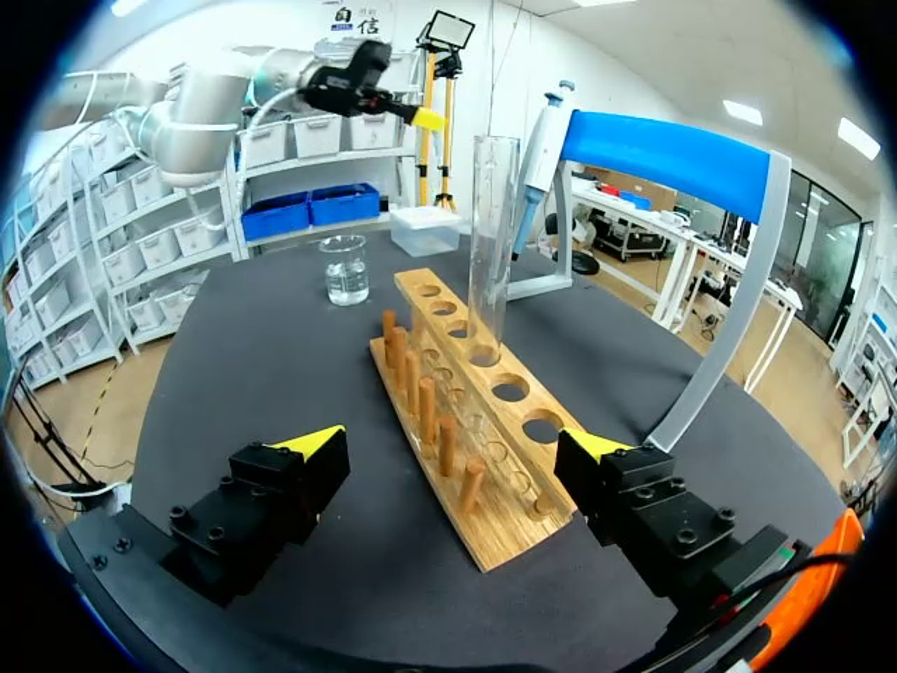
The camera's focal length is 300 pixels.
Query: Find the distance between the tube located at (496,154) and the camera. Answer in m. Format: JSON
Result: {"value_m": 0.106}
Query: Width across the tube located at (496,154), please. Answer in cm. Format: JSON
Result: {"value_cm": 1.8}
